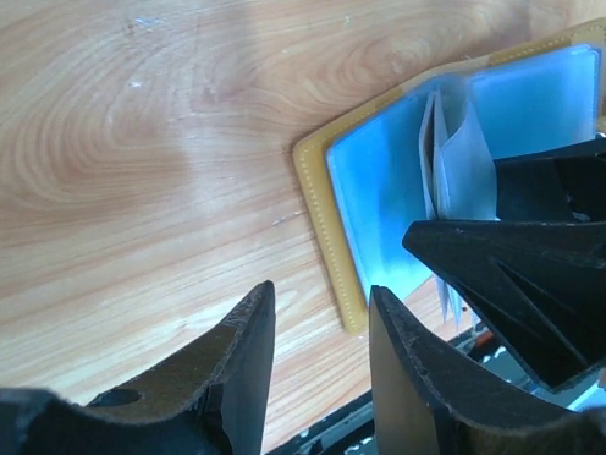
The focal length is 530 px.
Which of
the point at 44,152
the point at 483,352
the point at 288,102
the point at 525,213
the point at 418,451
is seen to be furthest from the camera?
the point at 483,352

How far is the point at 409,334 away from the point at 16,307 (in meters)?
0.129

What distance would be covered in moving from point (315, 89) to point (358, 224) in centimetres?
5.8

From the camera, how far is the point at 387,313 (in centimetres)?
11.6

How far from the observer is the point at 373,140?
0.688ft

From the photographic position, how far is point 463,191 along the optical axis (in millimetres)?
204

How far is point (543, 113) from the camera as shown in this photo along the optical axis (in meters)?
0.224

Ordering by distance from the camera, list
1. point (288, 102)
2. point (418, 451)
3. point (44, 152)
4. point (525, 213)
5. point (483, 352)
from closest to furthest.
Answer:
point (418, 451)
point (44, 152)
point (288, 102)
point (525, 213)
point (483, 352)

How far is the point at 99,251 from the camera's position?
0.177 m

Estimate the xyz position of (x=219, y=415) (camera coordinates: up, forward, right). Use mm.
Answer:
(-24, 67, -10)

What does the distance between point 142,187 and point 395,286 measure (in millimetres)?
124

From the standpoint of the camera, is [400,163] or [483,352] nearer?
[400,163]

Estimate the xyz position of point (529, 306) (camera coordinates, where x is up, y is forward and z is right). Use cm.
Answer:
(-2.8, 18.2, 8.0)

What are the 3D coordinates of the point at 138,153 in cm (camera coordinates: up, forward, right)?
(2.4, 17.2, -5.3)

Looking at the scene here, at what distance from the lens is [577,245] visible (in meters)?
0.156

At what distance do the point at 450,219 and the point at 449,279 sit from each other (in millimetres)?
23

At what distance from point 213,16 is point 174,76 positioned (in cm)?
2.3

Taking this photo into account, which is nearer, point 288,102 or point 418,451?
point 418,451

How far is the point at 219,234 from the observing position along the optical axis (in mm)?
199

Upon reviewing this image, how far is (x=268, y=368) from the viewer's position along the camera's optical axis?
121mm

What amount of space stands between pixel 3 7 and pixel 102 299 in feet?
0.303

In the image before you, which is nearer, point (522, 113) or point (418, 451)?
point (418, 451)

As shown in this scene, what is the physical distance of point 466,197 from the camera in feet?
0.673
